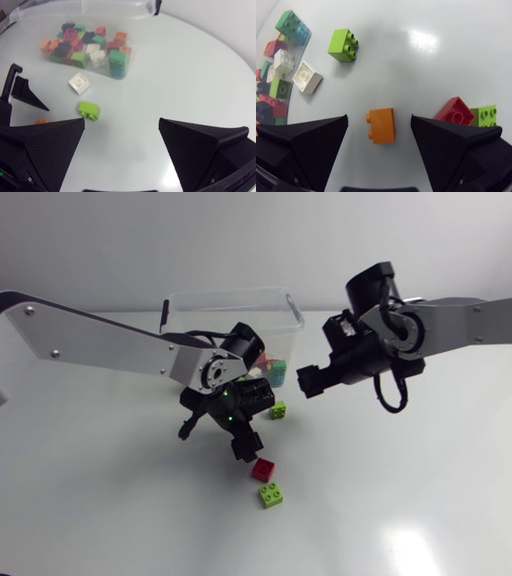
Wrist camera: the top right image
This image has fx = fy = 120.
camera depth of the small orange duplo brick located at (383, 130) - 10.2 cm
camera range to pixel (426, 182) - 11.9 cm
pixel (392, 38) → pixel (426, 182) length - 19.2 cm
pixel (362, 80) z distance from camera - 14.1 cm
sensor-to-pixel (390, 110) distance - 10.3 cm
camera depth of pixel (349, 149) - 13.6 cm
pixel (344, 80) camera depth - 14.4 cm
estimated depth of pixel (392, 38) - 14.1 cm
